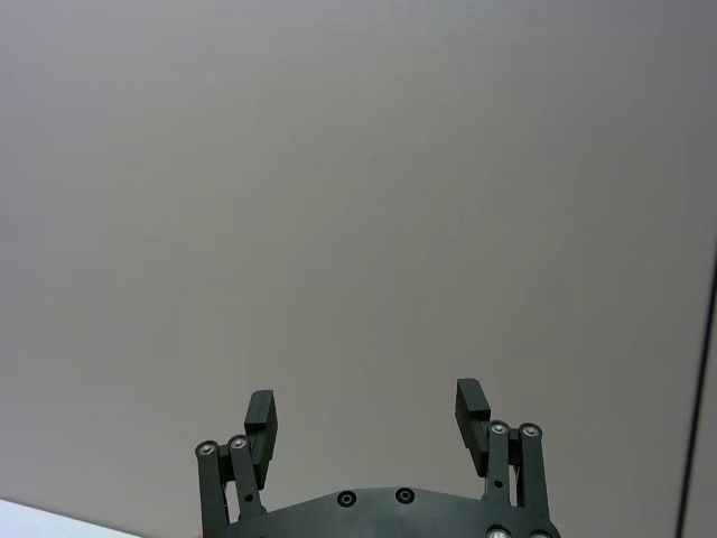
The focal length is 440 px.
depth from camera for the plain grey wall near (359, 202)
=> 31.4 centimeters.
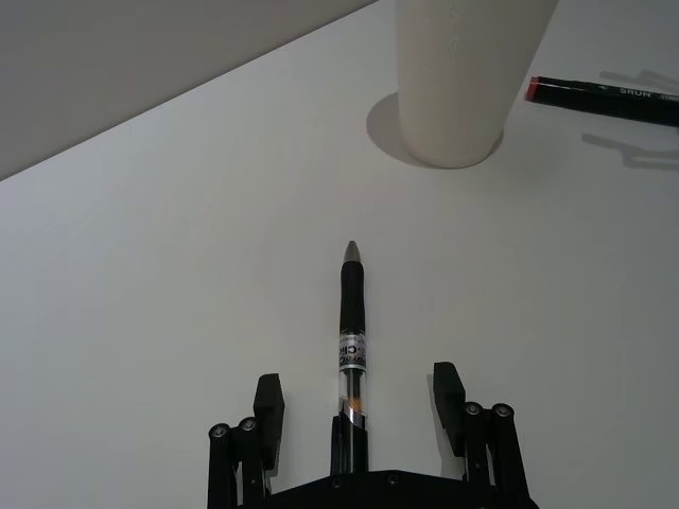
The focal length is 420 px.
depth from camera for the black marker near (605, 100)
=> 28.3 centimeters.
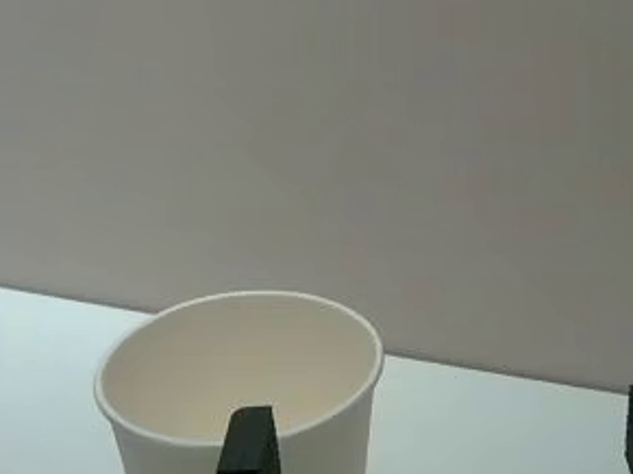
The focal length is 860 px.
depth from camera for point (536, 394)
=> 44.4 centimeters.
